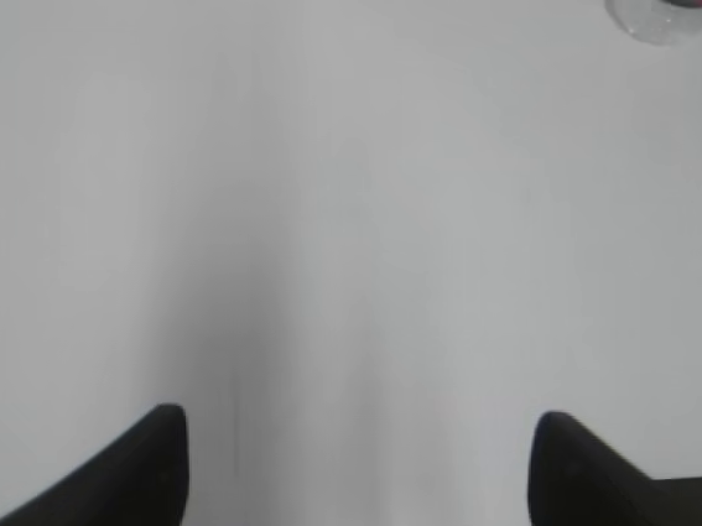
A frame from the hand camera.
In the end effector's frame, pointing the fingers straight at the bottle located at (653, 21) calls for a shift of 0.186 meters right and 0.090 meters up.
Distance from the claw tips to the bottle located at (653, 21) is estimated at 0.388 meters.
